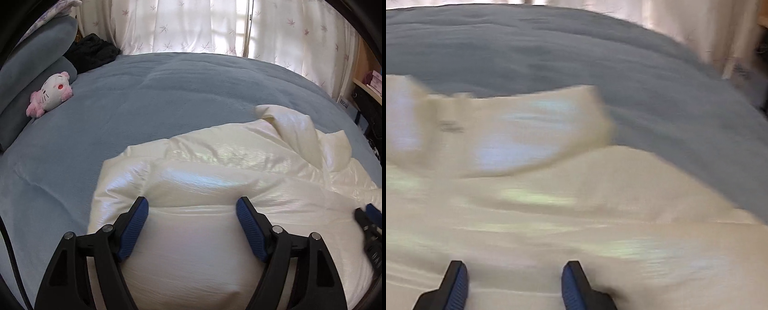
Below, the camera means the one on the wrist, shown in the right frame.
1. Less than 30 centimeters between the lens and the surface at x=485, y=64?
No.
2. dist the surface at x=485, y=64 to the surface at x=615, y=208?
About 30.7 centimeters.
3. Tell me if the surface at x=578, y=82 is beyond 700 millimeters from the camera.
No.
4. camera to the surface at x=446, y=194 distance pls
About 15.9 centimeters.
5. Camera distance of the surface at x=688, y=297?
About 12.3 centimeters.
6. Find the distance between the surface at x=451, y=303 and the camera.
About 7.8 centimeters.
